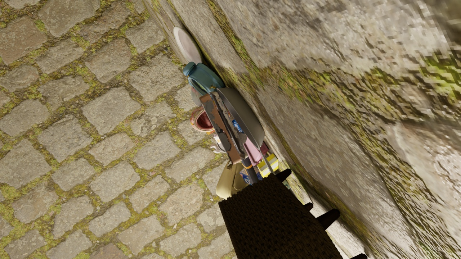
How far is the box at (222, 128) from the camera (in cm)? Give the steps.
Edges: (206, 94), (240, 161)
Actual size parallel to the image plane ≈ 21.6 cm
Size in the image = √((240 - 206)² + (161 - 94)²) = 75 px
Focal length ≈ 330 px
Depth = focal length × actual size / size in the image = 330 × 21.6 / 75 = 95.0 cm
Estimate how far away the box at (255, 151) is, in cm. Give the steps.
Edges: (247, 137), (258, 163)
Actual size parallel to the image plane ≈ 9.7 cm
Size in the image = √((258 - 247)² + (163 - 137)²) = 28 px
Depth = focal length × actual size / size in the image = 330 × 9.7 / 28 = 114.3 cm
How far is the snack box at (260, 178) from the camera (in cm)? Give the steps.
Edges: (239, 172), (289, 175)
Actual size parallel to the image plane ≈ 18.2 cm
Size in the image = √((289 - 239)² + (175 - 172)²) = 50 px
Depth = focal length × actual size / size in the image = 330 × 18.2 / 50 = 120.1 cm
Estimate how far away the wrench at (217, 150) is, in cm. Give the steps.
Edges: (210, 147), (260, 153)
Actual size parallel to the image plane ≈ 22.6 cm
Size in the image = √((260 - 210)² + (153 - 147)²) = 50 px
Depth = focal length × actual size / size in the image = 330 × 22.6 / 50 = 149.2 cm
